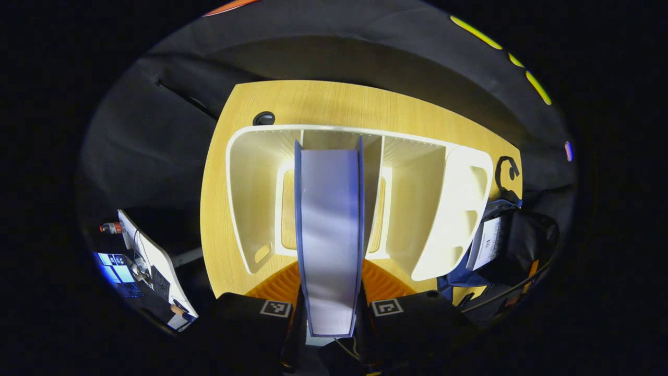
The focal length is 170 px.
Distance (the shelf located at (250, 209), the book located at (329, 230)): 0.153 m
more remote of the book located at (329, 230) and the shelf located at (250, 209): The shelf
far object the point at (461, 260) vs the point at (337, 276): The point at (461, 260)
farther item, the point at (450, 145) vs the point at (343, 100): The point at (343, 100)
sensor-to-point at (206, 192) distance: 0.293 m
